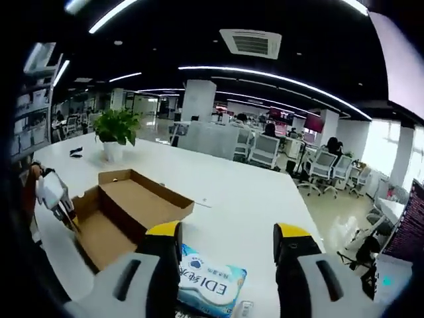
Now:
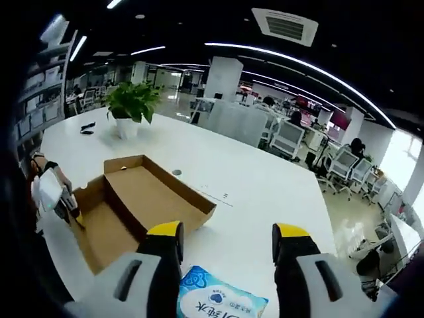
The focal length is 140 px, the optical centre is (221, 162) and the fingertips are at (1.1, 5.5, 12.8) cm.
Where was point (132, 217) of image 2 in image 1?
[130, 217]
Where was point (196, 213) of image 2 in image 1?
[178, 211]
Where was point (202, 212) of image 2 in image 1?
[181, 208]
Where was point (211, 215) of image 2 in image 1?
[191, 212]
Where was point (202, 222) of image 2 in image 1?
[182, 217]
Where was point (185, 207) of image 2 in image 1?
[170, 208]
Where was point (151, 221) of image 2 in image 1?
[146, 221]
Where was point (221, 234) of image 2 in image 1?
[204, 230]
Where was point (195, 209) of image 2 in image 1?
[176, 207]
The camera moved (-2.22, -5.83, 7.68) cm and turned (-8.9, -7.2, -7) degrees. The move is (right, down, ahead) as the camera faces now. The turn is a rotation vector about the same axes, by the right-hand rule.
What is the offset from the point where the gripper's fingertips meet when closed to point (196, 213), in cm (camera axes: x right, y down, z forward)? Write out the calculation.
Same point in image 1: (178, 211)
Lens distortion: small
Corrected for the turn = (178, 211) rotated by (8.9, 7.2, 7) degrees = (194, 182)
Shift in y = 182 - 213 = -31 px
Pixels from centre = 182 - 162 = 20 px
Depth = (focal length * move down - pixels from centre * move ahead) / shift = (140 * (-5.83) - 20 * 7.68) / (-31) = (-816.2 - 153.6) / (-31) = -969.8 / (-31) = 31.3 cm
Right of the camera: about -6.1 cm
Down from the camera: about 12.3 cm
Offset = (right, down, depth) - fingertips = (-6.1, 12.3, 31.3) - (1.1, 5.5, 12.8) = (-7.2, 6.8, 18.5) cm
Between the fingers? no
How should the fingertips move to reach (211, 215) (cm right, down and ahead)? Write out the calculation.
Same point in image 1: (191, 212)
Lens distortion: small
Corrected for the turn = (191, 212) rotated by (8.9, 7.2, 7) degrees = (206, 185)
Shift in y = 185 - 215 = -30 px
Pixels from centre = 185 - 162 = 23 px
Depth = (focal length * move down - pixels from centre * move ahead) / shift = (140 * (-5.83) - 23 * 7.68) / (-30) = (-816.2 - 176.64) / (-30) = -992.84 / (-30) = 33.1 cm
Right of the camera: about -2.5 cm
Down from the camera: about 13.4 cm
Offset = (right, down, depth) - fingertips = (-2.5, 13.4, 33.1) - (1.1, 5.5, 12.8) = (-3.6, 7.9, 20.3) cm
Between the fingers? no
